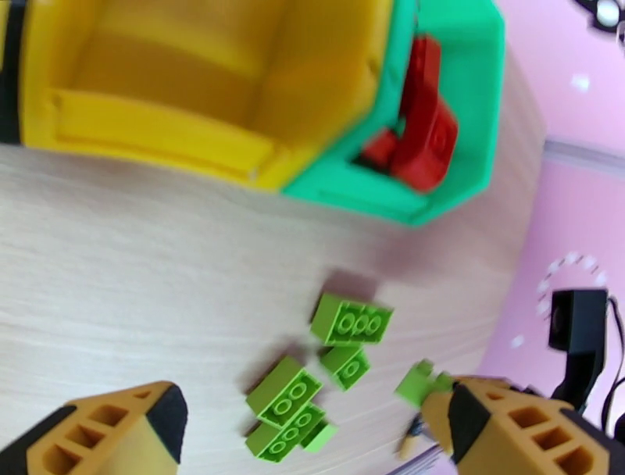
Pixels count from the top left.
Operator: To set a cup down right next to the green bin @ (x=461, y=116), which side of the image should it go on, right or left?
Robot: right
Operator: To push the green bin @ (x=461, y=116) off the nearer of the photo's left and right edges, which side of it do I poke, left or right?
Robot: left
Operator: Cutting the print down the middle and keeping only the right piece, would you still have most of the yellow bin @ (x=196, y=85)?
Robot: no
